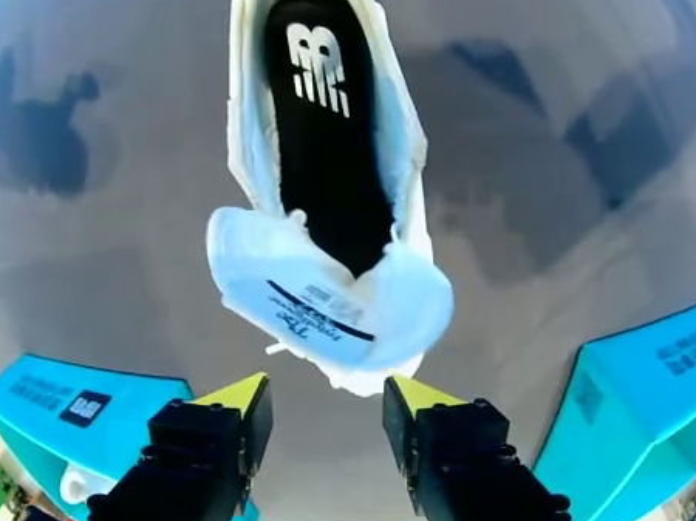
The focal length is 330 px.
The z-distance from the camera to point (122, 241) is 247mm.
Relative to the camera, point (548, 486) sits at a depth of 279mm.
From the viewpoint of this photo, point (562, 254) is 235mm away.
